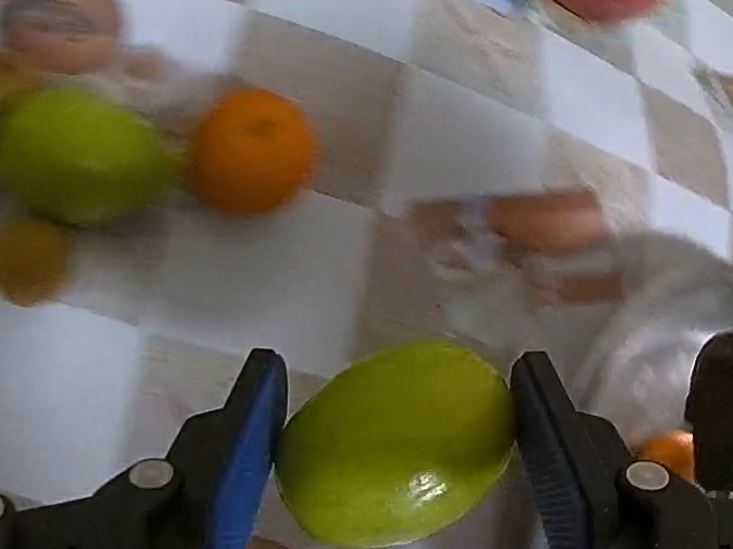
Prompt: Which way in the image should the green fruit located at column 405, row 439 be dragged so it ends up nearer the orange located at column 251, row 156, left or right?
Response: left

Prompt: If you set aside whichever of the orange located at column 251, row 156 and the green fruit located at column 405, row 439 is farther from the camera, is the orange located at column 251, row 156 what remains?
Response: no

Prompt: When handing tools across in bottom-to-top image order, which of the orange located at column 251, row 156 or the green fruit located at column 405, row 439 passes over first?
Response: the green fruit

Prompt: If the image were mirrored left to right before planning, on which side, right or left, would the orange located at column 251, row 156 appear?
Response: right

